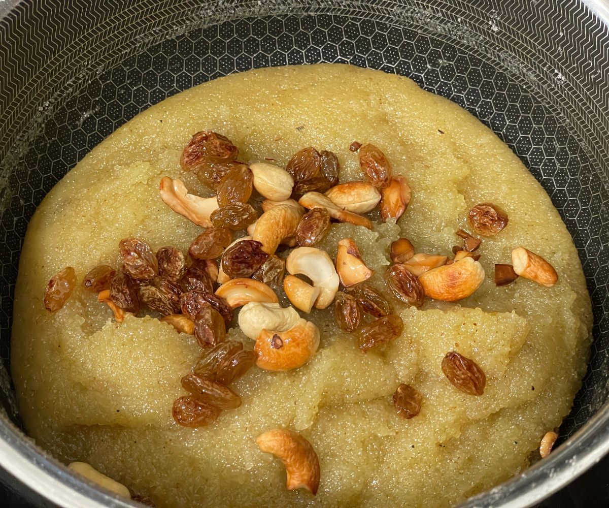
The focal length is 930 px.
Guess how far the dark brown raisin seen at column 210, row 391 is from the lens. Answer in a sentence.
From the viewpoint of this photo, the dark brown raisin seen at column 210, row 391 is 26.0 cm away.
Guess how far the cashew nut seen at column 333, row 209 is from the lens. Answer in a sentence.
From the viewpoint of this photo, the cashew nut seen at column 333, row 209 is 29.4 cm away.
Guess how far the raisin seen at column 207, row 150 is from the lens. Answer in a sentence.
From the viewpoint of this photo, the raisin seen at column 207, row 150 is 29.7 cm away.
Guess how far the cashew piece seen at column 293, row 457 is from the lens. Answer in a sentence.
From the viewpoint of this photo, the cashew piece seen at column 293, row 457 is 25.8 cm away.
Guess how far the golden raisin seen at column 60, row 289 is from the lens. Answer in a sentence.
From the viewpoint of this photo, the golden raisin seen at column 60, row 289 is 28.2 cm away.
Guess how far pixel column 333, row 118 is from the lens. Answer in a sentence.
From the viewpoint of this photo, pixel column 333, row 118 is 31.3 cm away.
